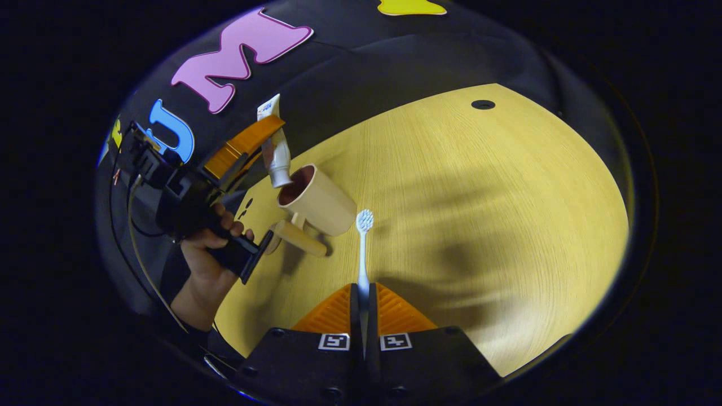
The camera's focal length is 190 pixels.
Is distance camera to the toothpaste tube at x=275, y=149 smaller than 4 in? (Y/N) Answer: N
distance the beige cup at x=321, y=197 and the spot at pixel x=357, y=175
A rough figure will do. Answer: 5 in
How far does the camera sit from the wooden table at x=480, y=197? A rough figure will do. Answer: 8 in
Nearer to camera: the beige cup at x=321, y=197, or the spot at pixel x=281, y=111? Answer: The beige cup at x=321, y=197
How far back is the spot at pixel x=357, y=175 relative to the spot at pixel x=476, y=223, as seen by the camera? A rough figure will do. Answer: 7 in
